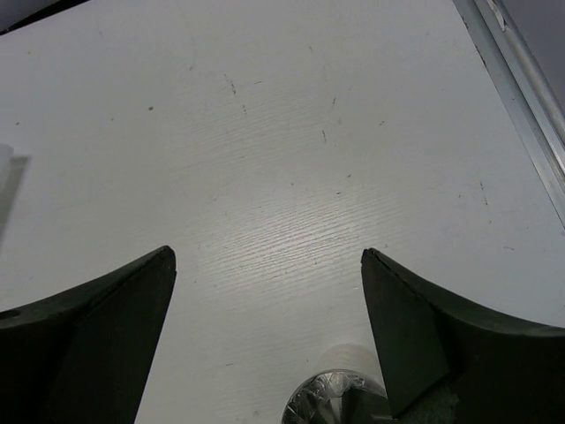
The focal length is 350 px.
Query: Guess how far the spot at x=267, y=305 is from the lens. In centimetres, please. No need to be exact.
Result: Approximately 36 cm
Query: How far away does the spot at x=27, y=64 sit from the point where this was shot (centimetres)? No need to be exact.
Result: Approximately 50 cm
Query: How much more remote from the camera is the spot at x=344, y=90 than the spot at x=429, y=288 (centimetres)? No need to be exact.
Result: Approximately 30 cm
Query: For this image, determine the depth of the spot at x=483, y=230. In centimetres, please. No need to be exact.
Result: Approximately 33 cm
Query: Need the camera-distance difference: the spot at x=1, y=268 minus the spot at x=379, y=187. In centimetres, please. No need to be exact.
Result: Approximately 7 cm
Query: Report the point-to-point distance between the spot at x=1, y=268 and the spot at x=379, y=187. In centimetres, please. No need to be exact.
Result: Approximately 47 cm
